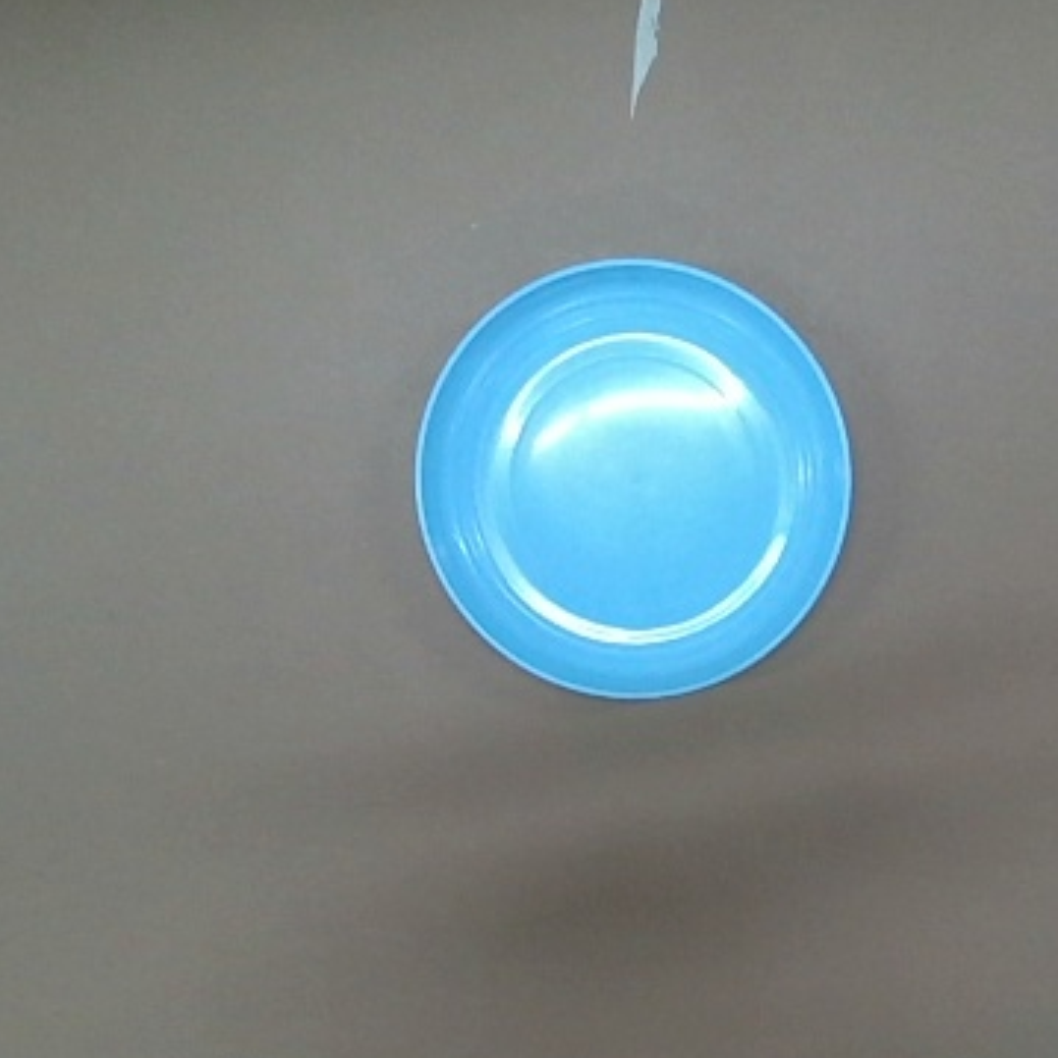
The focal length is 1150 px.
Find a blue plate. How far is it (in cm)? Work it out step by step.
Pixel: (635, 473)
Edge pixels: (633, 260), (633, 696)
Size in the image = 696 - 260 = 436 px
True size ≈ 19.8 cm
Depth = focal length × true size / size in the image = 1150 × 19.8 / 436 = 52.2 cm
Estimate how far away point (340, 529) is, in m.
0.539
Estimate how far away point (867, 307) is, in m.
0.533
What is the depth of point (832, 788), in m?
0.569
